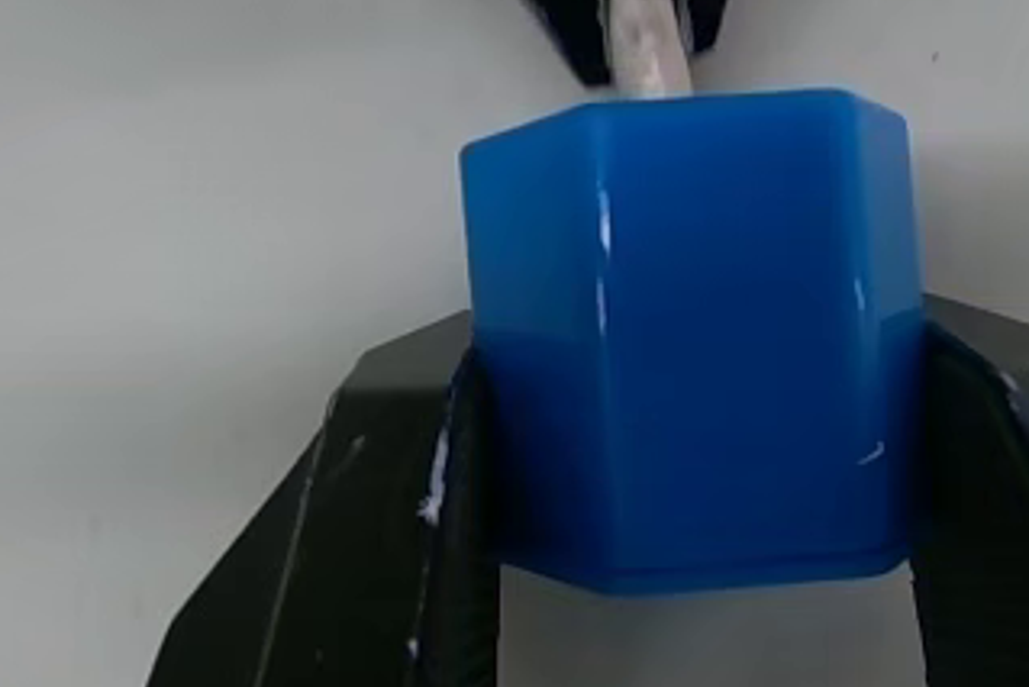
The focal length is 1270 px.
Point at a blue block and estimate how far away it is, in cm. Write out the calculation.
Location: (688, 330)
Endpoints: (680, 99), (718, 588)
Size in pixels = sqrt((718 - 680)**2 + (588 - 99)**2) = 490 px
True size ~ 3.0 cm
Distance from the camera = focal length * true size / size in pixels = 1270 * 3.0 / 490 = 7.8 cm
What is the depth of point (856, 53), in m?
0.104
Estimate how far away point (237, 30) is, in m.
0.106
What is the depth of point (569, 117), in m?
0.081
